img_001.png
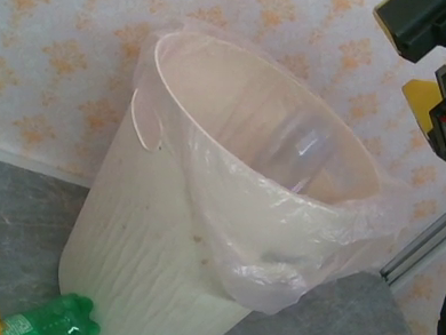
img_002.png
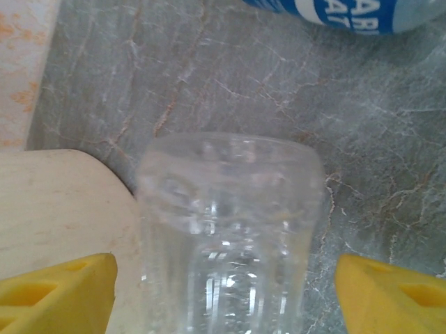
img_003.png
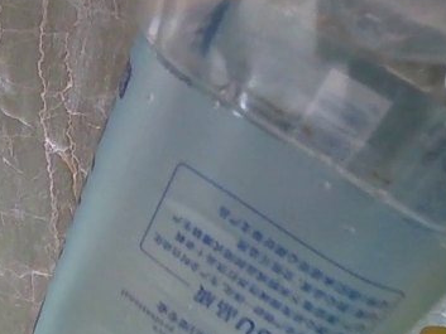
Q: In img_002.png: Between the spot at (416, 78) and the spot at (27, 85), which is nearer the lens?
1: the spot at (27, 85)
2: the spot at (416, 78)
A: 2
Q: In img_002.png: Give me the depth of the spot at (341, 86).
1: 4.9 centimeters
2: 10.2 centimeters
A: 2
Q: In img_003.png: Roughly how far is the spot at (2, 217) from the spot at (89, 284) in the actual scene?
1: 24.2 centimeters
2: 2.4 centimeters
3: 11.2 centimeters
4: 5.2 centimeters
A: 3
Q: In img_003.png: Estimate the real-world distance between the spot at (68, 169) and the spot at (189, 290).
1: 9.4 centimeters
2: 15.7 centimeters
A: 1
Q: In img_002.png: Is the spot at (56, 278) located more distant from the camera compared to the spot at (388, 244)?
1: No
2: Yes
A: 1
